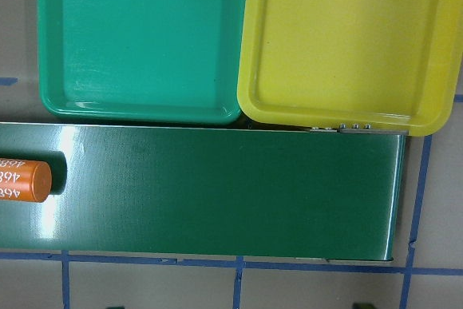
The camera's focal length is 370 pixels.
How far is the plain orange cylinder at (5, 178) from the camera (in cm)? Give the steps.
Real span ≈ 4.5 cm
Edge pixels: (4, 200), (6, 159)
Apparent span = √((6 - 4)² + (200 - 159)²) = 41 px
Depth = focal length × real span / apparent span = 370 × 4.5 / 41 = 40.6 cm
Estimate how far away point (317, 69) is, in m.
0.470
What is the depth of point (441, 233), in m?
0.510
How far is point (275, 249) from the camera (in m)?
0.440
